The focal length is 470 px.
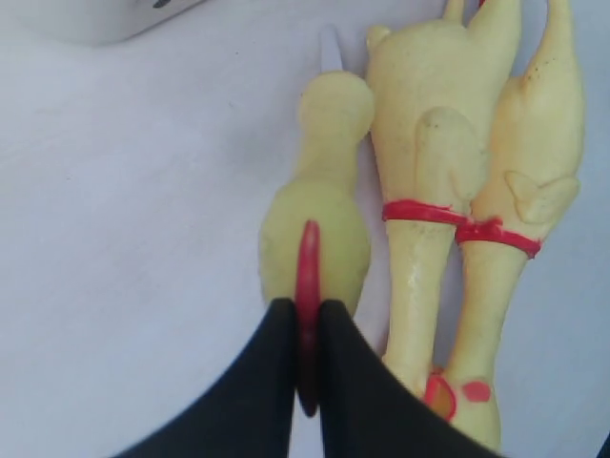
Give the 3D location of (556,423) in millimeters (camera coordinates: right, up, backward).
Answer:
(193, -165, -362)

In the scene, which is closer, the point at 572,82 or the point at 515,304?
the point at 572,82

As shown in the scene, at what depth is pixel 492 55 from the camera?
264 millimetres

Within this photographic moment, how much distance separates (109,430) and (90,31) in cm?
19.9

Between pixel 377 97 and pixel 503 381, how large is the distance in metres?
0.227

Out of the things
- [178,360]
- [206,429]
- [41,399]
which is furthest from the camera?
[178,360]

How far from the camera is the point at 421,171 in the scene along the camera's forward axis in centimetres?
26.0

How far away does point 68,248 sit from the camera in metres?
0.240

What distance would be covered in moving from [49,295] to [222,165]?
4.44 inches

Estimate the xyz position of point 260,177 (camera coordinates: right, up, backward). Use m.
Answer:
(-0.027, 0.018, -0.289)

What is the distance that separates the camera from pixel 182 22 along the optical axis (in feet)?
0.923

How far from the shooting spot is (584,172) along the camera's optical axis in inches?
16.50

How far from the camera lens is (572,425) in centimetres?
36.9

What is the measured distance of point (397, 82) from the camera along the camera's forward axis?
0.879 feet

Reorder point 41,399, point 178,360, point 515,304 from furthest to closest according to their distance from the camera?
point 515,304, point 178,360, point 41,399

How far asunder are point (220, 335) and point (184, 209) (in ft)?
0.243

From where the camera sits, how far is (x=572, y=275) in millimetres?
393

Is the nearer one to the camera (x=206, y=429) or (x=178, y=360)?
(x=206, y=429)

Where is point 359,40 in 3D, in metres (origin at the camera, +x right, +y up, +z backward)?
(0.040, 0.119, -0.336)

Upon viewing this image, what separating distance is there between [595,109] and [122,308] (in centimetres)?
43.6

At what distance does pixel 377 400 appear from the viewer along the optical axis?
0.074 m

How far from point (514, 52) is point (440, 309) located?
173mm

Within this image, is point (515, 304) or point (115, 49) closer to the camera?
point (115, 49)
